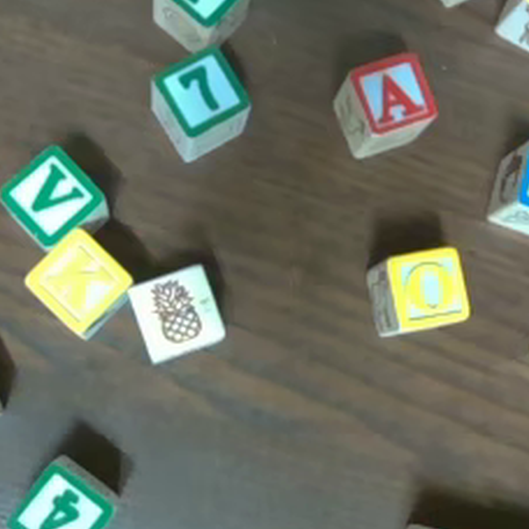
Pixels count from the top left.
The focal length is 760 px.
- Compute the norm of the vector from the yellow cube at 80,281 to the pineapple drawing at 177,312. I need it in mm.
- Looks like 39 mm.
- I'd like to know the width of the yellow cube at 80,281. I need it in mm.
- Approximately 33 mm.
